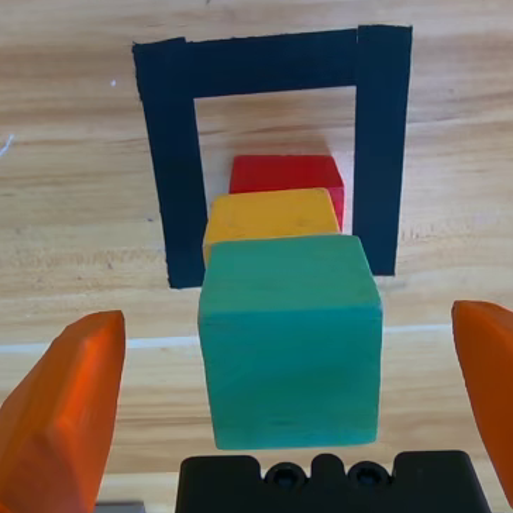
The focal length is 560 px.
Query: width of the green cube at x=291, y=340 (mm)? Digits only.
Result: 39
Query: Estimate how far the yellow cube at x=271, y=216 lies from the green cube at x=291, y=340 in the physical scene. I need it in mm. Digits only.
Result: 61
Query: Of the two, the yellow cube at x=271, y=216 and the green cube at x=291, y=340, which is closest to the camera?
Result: green cube
